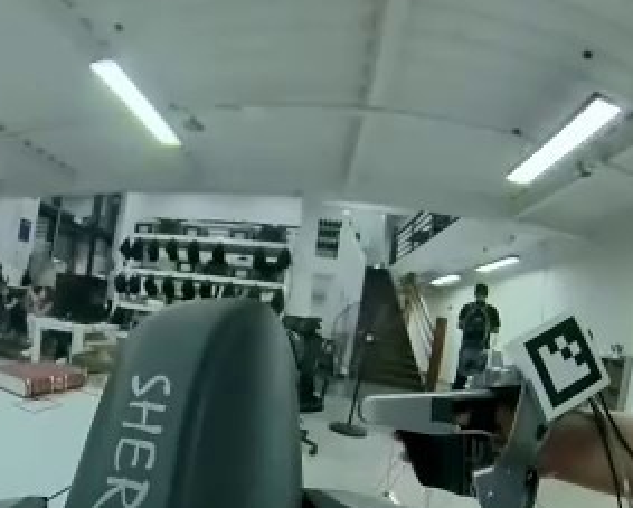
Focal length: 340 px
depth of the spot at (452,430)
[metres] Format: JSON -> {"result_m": 0.24}
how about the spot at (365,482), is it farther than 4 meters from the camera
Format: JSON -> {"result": false}
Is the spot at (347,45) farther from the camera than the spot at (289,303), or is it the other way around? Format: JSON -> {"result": "spot at (289,303)"}
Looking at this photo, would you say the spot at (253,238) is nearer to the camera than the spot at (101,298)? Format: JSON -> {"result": false}
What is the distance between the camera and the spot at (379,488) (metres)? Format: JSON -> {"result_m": 2.17}
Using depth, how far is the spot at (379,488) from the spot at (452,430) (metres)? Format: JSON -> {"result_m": 2.47}
